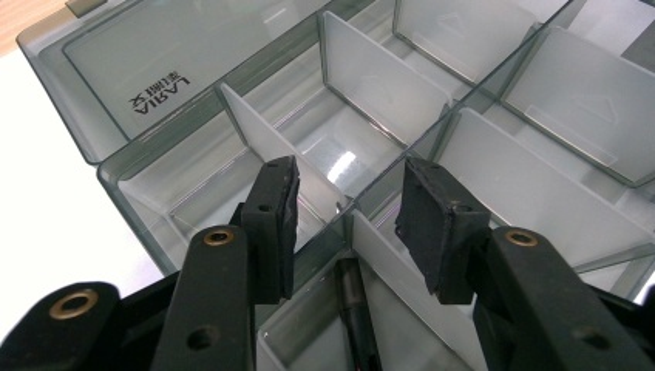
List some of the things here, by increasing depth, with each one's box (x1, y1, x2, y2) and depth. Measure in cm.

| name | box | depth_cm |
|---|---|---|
| black pen | [334, 258, 382, 371] | 10.6 |
| clear plastic organizer box | [19, 0, 655, 369] | 15.6 |

